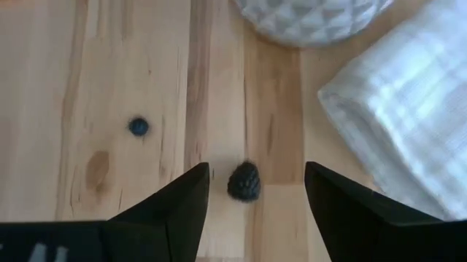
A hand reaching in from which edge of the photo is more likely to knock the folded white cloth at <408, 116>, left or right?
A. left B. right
B
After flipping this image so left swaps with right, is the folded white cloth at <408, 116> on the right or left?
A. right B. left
B
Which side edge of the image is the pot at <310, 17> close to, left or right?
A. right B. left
A
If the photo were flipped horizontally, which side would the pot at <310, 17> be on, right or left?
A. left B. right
A
